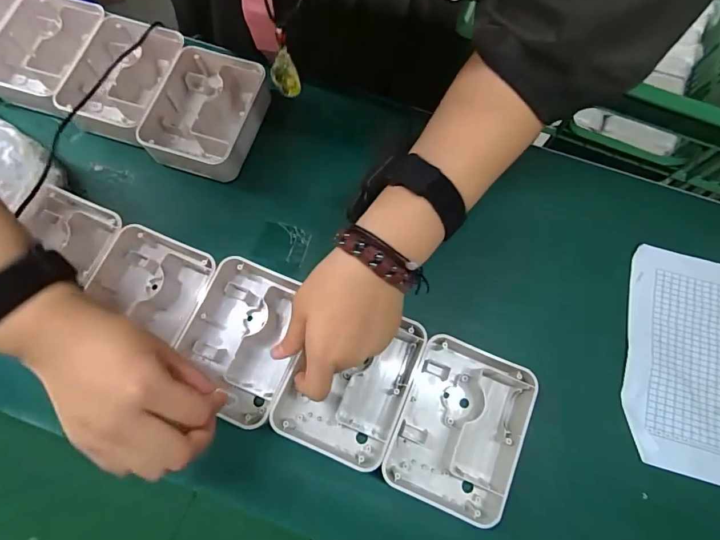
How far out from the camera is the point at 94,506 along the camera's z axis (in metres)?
0.41

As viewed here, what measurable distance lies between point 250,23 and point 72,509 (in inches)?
19.91

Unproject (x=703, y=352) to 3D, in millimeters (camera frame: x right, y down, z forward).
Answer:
(324, 78, 376)

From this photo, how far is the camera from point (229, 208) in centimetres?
42.1

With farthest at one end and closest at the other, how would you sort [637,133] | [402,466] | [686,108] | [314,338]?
[637,133] → [686,108] → [402,466] → [314,338]

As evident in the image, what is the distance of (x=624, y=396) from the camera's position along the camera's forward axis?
0.36 metres

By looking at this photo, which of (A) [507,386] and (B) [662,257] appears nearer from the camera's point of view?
(A) [507,386]

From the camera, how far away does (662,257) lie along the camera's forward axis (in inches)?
15.63

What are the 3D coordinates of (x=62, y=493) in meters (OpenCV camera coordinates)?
(-0.289, 0.218, 0.394)

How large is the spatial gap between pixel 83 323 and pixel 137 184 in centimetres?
23.6

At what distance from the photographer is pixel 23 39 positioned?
454mm

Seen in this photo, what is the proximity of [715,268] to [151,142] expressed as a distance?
1.877 feet

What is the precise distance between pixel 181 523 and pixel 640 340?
51.8 cm

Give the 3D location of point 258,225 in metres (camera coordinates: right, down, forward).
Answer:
(-0.105, -0.046, 0.419)

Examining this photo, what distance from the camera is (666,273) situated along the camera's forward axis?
395 millimetres

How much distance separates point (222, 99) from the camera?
434mm

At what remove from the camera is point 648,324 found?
15.16 inches

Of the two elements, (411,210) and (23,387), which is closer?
(411,210)

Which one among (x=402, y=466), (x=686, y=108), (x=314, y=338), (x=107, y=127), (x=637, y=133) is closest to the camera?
(x=314, y=338)

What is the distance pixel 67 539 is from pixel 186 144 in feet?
1.34

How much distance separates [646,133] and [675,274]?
0.50m

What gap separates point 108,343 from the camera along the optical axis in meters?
0.24

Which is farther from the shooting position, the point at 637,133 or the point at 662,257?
the point at 637,133
